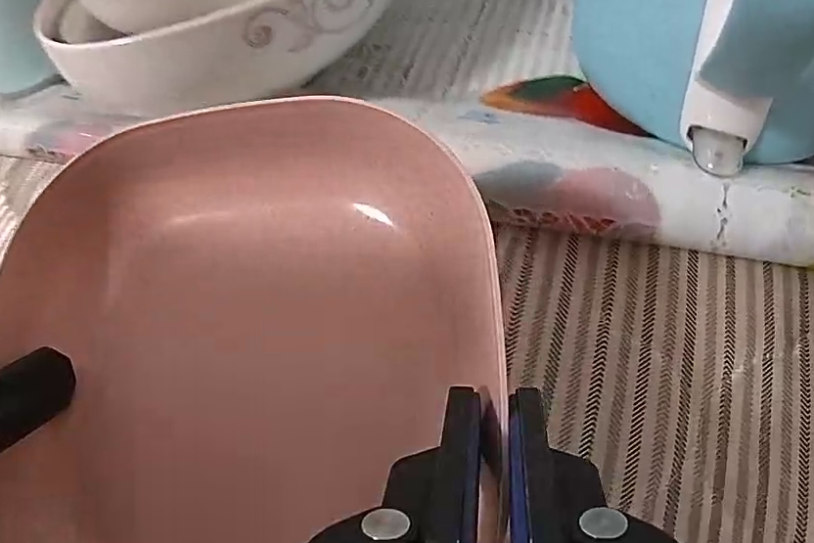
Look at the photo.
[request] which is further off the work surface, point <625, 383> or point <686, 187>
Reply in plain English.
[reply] The one that's higher is point <686, 187>.
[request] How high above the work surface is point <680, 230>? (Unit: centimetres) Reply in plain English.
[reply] Relative to the work surface, the height of point <680, 230> is 2.0 cm.
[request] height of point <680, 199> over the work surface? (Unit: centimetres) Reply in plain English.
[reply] Point <680, 199> is 2.8 cm above the work surface.
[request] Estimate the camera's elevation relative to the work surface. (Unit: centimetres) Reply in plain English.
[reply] The lens's height over the work surface is 19.5 cm.
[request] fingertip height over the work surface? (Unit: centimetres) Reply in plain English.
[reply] To bring its tips level with the work surface, the hand must descend 6.7 cm.
